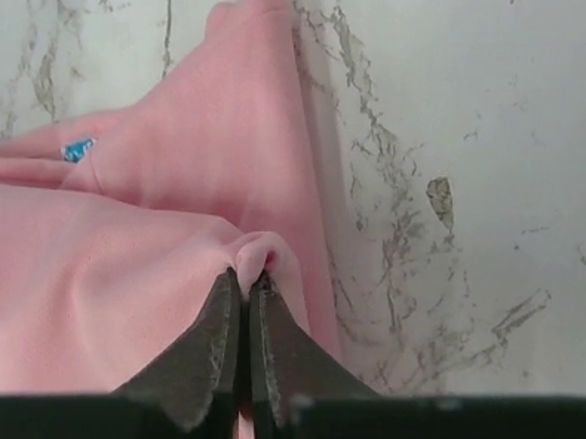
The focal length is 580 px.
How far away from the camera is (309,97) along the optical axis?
0.198 m

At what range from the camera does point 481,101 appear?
173 mm

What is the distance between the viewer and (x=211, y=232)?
17.1 centimetres

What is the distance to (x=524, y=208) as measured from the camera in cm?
16.7

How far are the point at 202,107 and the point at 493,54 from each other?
96 millimetres

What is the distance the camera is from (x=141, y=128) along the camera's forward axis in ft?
0.699

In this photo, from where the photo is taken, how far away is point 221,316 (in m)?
0.112

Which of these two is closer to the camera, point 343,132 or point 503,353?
point 503,353

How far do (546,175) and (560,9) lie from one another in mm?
46

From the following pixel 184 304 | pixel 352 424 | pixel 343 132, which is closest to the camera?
pixel 352 424

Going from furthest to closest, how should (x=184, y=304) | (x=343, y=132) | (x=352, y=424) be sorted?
(x=343, y=132)
(x=184, y=304)
(x=352, y=424)

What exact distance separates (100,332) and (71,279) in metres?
0.022

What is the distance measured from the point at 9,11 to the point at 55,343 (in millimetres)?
178

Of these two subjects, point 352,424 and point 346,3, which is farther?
point 346,3

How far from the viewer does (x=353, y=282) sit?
0.619ft

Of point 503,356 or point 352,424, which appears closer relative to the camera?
point 352,424

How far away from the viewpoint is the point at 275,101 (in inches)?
7.50

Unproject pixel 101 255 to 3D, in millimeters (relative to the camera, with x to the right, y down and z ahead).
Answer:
(-63, 12, 186)

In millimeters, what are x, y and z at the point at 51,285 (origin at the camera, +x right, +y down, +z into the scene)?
(-81, 22, 190)

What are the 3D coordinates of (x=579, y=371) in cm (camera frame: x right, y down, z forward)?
(7.6, 4.0, 15.9)

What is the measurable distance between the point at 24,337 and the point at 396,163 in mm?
137

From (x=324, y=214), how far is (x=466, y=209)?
0.150 feet

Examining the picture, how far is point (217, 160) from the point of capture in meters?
0.200
